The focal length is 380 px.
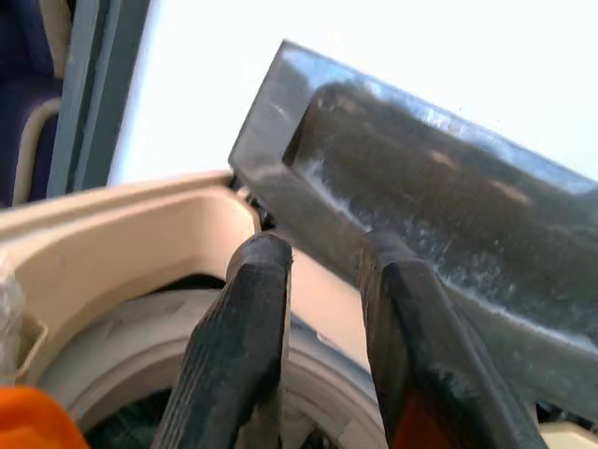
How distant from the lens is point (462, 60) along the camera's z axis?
0.44 m

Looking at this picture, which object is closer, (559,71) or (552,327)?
(552,327)

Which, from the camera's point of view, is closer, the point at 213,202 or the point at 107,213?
the point at 107,213

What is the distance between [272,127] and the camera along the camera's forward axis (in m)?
0.37

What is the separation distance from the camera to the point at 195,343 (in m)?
0.06

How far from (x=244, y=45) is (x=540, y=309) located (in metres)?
0.50

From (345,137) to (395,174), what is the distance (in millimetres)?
59

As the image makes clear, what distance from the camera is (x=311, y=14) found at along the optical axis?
51.1 cm

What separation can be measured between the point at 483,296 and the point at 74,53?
685mm

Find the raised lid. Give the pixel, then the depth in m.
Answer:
(411,206), 0.346 m

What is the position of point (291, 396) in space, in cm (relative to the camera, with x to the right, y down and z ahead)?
(-1.0, 21.5, 46.0)

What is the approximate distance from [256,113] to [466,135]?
0.647ft

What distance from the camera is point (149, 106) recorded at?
2.148 ft

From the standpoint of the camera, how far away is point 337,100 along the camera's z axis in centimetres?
35.1

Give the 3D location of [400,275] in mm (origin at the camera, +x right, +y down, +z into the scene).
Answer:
(19, 11, 72)

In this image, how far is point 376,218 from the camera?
354 mm

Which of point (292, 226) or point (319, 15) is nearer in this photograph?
point (292, 226)

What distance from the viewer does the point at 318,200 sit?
1.187ft
